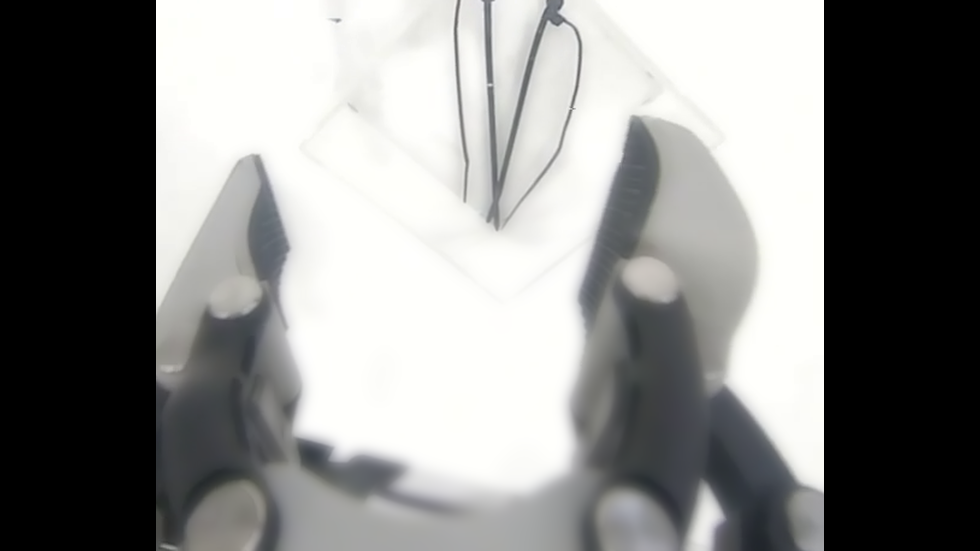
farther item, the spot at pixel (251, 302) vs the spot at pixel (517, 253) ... the spot at pixel (517, 253)
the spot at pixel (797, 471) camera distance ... 34.0 cm
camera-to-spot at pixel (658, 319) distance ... 8.2 cm
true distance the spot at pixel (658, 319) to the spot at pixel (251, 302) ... 6.3 cm
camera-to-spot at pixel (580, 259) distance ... 24.1 cm
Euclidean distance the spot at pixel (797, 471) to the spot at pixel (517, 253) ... 21.3 cm
